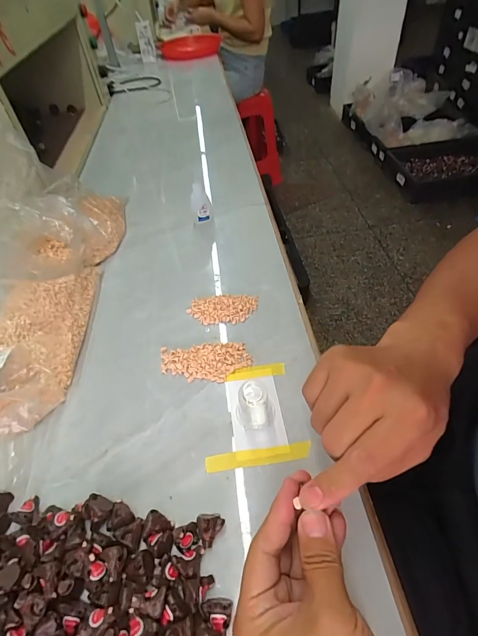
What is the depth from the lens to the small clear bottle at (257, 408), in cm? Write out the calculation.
Edges: (254, 381), (254, 429)
Physical size parallel to the image plane: about 4.7 cm
Size in pixels = 429 - 381 = 48 px
Focal length: about 350 px
Distance from the camera = focal length * physical size / size in pixels = 350 * 4.7 / 48 = 34.3 cm
